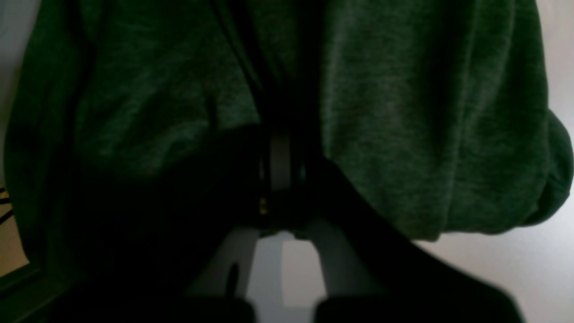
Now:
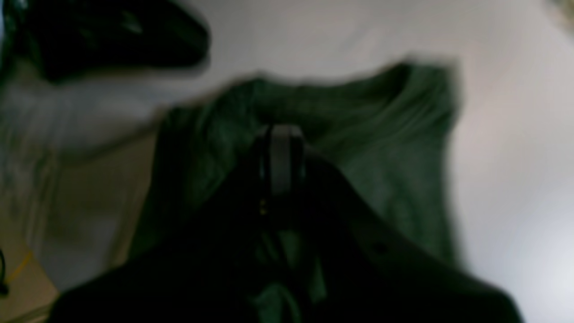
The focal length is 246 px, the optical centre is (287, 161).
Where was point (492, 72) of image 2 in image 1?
out of view
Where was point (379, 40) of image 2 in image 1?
out of view
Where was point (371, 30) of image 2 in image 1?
out of view
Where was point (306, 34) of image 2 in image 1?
out of view
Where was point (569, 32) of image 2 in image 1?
out of view
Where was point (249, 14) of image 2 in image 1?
out of view
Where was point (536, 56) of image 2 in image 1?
out of view
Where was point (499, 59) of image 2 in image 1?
out of view
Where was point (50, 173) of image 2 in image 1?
out of view
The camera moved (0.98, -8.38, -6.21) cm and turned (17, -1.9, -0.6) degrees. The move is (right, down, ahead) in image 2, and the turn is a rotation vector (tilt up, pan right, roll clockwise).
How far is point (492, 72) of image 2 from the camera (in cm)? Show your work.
Same point in image 1: out of view, so can't triangulate
Depth ~ 18.8 cm
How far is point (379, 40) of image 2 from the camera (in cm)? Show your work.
Same point in image 1: out of view, so can't triangulate
Depth ~ 20.7 cm
